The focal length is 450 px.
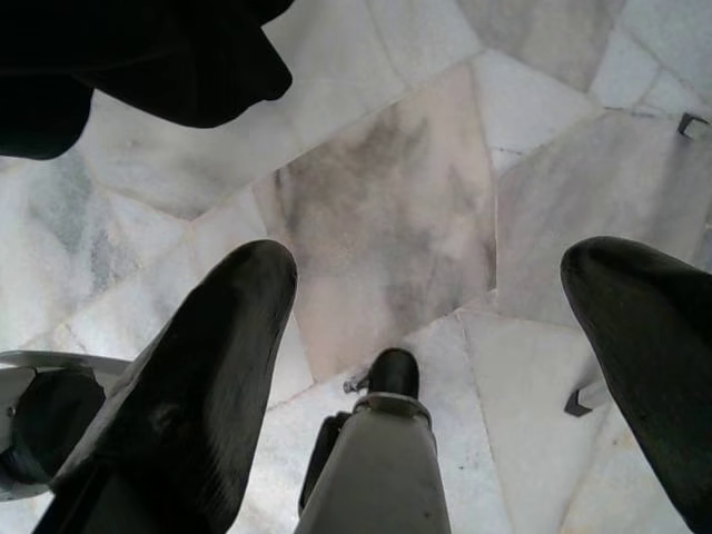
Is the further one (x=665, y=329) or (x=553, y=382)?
(x=553, y=382)

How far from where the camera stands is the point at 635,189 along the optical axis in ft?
1.941

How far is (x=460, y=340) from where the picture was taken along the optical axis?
1.979 ft

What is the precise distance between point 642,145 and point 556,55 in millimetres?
167

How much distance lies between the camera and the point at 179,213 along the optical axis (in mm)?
643

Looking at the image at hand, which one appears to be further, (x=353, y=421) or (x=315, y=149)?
(x=315, y=149)

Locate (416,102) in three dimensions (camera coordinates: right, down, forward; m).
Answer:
(0.083, -0.217, 0.620)

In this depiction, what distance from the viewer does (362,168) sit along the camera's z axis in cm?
62.2

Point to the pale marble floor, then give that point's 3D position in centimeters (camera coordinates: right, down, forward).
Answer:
(378, 200), at (3.1, -8.1, 61.9)

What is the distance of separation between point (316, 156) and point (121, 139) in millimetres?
289

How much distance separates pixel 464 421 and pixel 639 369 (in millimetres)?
568

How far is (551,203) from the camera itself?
599 millimetres

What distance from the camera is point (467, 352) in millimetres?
602

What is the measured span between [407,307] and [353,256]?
10.2cm

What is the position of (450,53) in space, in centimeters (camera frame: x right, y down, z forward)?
(13.0, -28.5, 61.9)

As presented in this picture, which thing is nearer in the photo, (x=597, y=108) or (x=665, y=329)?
(x=665, y=329)

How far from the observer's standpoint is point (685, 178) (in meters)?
0.586

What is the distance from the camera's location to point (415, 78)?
0.622 metres
